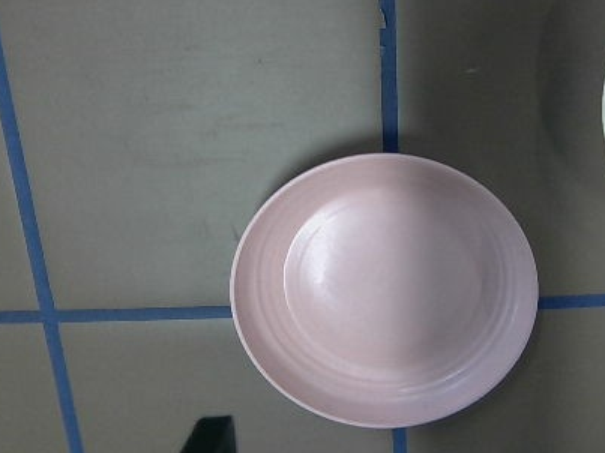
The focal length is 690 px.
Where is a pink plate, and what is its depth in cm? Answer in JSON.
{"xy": [383, 273], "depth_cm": 47.9}
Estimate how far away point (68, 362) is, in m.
0.503
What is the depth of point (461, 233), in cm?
47.0
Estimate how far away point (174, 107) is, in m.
0.441
